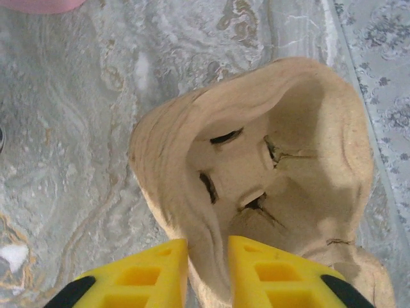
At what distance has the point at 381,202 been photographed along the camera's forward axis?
1.208ft

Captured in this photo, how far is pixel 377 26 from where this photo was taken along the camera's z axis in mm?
309

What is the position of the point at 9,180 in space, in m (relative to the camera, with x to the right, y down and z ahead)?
(-0.149, 0.020, 0.188)

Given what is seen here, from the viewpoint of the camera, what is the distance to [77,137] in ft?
0.67

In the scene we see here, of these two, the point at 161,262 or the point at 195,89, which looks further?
the point at 195,89

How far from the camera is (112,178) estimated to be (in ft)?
0.71

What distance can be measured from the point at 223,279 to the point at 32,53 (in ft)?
0.69

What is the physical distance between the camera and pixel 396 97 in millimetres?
330

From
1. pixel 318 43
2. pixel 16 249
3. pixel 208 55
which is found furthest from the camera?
pixel 318 43

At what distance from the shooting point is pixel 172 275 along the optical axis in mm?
65

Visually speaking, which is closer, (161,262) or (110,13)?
(161,262)

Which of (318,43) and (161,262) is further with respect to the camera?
(318,43)

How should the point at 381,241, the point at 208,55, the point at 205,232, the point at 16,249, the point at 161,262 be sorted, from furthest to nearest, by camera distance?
the point at 381,241, the point at 208,55, the point at 16,249, the point at 205,232, the point at 161,262

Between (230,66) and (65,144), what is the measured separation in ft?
0.56

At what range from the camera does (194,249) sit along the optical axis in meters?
0.09

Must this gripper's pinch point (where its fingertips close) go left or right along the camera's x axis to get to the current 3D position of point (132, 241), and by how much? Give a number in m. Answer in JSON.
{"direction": "left", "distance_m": 0.068}

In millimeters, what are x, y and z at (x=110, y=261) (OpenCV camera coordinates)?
(-84, 94, 219)

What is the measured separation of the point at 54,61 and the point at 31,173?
90 millimetres

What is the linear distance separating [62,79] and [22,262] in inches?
5.80

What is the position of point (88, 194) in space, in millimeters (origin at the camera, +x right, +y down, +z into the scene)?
(-99, 34, 210)

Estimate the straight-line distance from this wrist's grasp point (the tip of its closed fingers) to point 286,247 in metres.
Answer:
0.06

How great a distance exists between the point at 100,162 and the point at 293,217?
16.0cm

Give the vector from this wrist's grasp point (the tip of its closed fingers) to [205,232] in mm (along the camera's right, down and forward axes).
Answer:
(-1, -6, 0)

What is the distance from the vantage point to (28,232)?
7.64 inches

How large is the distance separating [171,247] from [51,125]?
0.17 meters

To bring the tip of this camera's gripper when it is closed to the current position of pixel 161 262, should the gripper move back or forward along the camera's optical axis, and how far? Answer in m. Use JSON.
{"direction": "back", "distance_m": 0.022}

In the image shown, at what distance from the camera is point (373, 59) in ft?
1.09
